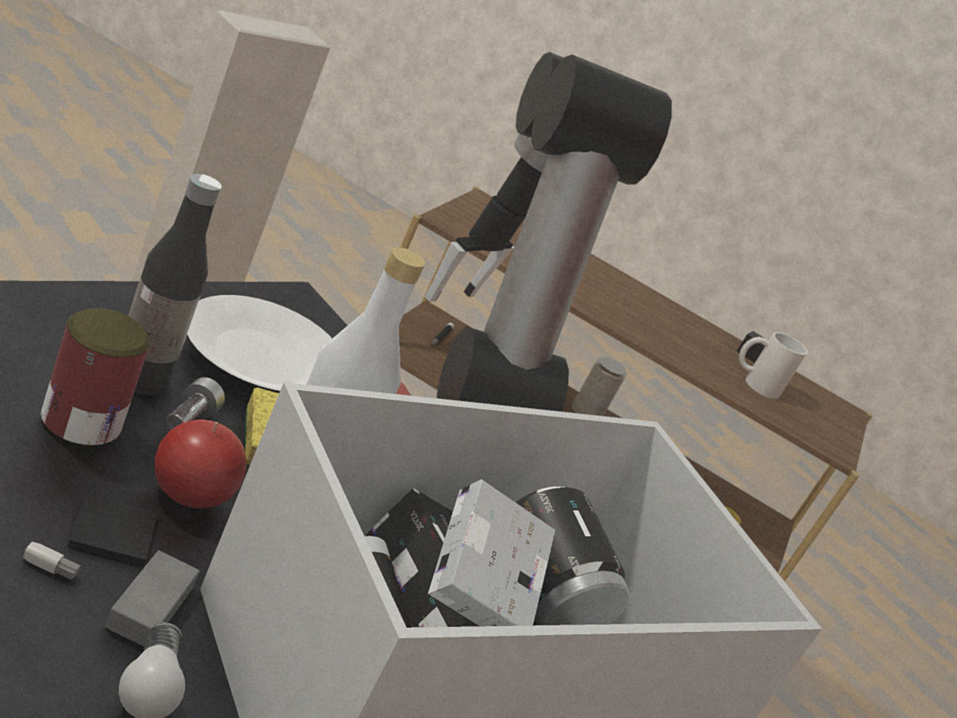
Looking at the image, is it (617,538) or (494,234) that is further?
(494,234)

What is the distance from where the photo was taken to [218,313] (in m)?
1.360

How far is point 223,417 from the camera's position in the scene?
4.003 feet

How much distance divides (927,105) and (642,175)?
2.858 metres

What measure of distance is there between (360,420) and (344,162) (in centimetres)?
358.1

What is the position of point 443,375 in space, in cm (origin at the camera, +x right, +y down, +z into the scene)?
(-3.5, 1.6, 117.3)

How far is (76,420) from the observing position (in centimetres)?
107.2

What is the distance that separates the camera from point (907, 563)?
3.683 metres

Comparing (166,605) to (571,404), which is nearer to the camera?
(166,605)

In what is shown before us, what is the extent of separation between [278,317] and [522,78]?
283.9 cm

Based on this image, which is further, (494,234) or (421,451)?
(494,234)

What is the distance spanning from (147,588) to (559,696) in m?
0.347

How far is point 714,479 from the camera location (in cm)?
237.3

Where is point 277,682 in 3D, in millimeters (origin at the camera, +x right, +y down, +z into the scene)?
(-145, 234, 854)

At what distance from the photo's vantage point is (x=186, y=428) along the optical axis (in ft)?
3.477

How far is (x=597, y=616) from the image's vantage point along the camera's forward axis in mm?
957

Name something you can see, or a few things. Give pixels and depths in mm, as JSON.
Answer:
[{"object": "can", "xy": [94, 376], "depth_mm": 1051}, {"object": "bulb", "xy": [155, 676], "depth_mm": 846}]

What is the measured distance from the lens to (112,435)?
3.619 feet
